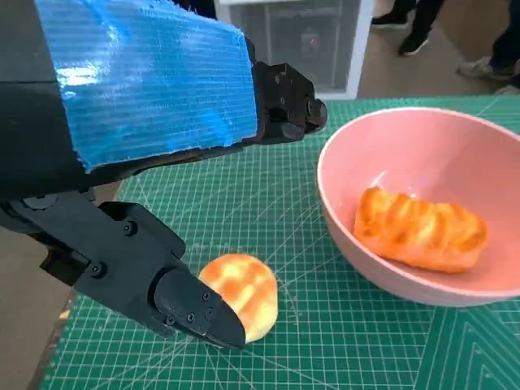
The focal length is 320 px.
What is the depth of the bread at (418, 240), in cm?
28.1
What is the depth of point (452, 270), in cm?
27.9
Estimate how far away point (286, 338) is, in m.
0.271
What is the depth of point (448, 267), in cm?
27.6
